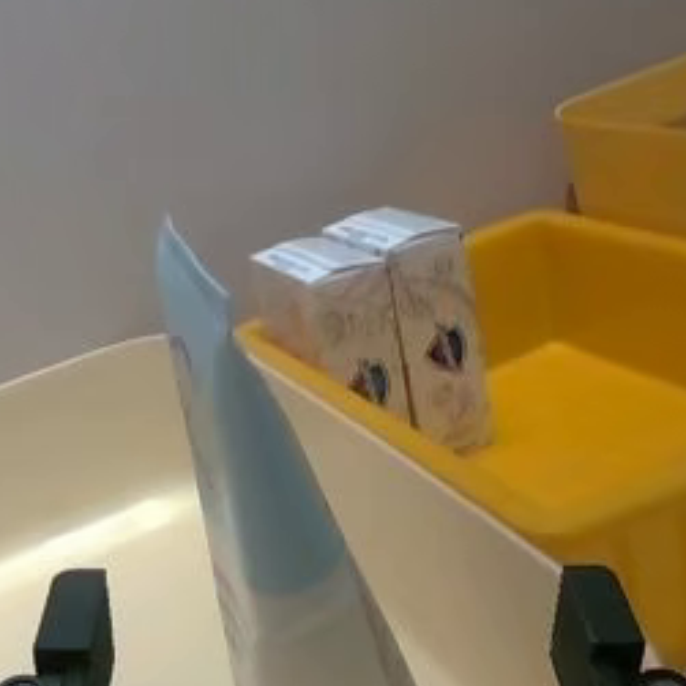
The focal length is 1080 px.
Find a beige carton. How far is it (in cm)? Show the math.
Position in the image: (419, 250)
Edge pixels: (383, 210), (490, 437)
Span in pixels = √((490 - 383)² + (437 - 210)²) = 251 px
Physical span ≈ 10.9 cm
Depth = focal length · physical span / span in pixels = 1080 · 10.9 / 251 = 46.9 cm
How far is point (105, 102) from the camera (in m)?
0.456
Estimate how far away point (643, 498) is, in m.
0.291
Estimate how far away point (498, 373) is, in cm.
54.2
